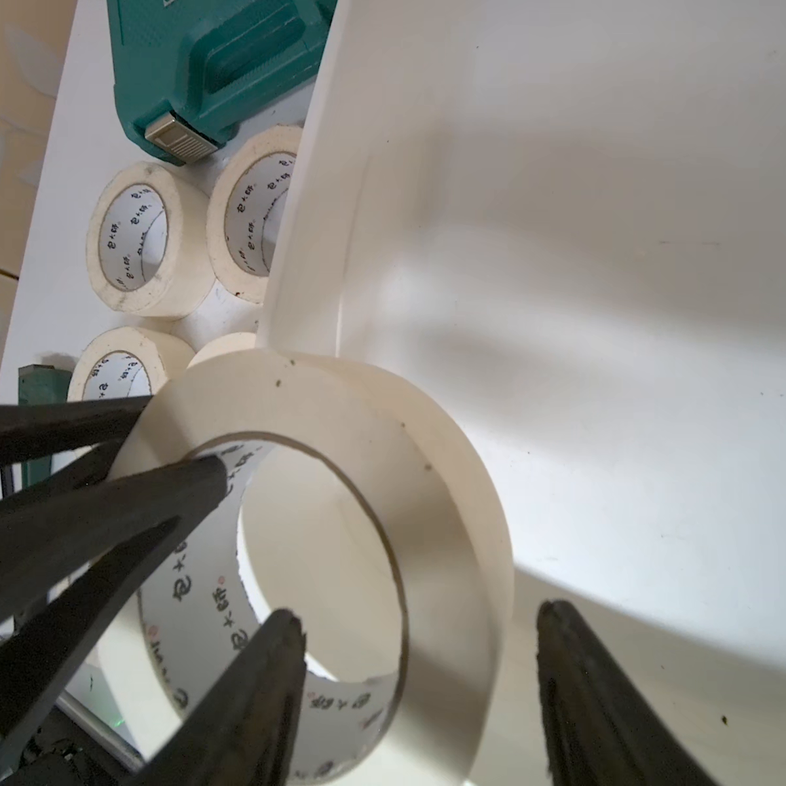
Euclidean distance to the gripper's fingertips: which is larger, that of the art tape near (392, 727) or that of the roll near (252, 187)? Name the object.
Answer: roll
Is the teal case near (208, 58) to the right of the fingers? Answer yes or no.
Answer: no
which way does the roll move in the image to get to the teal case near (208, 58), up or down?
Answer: up
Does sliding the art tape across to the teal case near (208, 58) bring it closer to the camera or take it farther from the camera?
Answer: farther
